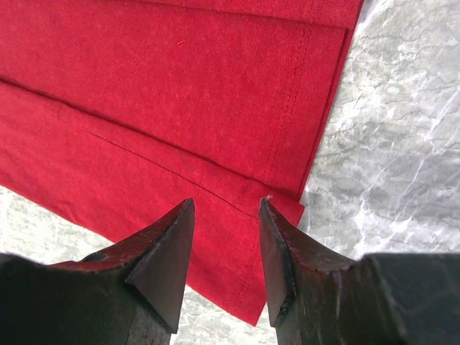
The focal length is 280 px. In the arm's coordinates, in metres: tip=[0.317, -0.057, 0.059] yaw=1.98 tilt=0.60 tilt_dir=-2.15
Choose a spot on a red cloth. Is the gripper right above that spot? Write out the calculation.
Red cloth: pixel (141, 107)
Where the gripper would land: (253, 173)
Gap right in the picture ≈ -0.085 m
Gap up in the picture ≈ 0.040 m
Picture right, in the arm's axes = (cos(yaw), sin(yaw)) = (cos(1.98), sin(1.98)) = (-0.398, 0.917)
Picture up, in the arm's axes = (-sin(yaw), cos(yaw)) = (-0.917, -0.398)
Move = gap right × picture right + gap up × picture up = -0.085 × (-0.398, 0.917) + 0.040 × (-0.917, -0.398) = (-0.003, -0.094) m
New position = tip + move = (0.317, -0.057) + (-0.003, -0.094) = (0.314, -0.151) m
Distance to move = √((-0.003)² + (-0.094)²) = 0.094 m
Lined up (within 0.02 m)? 0.094 ≥ 0.02, so no
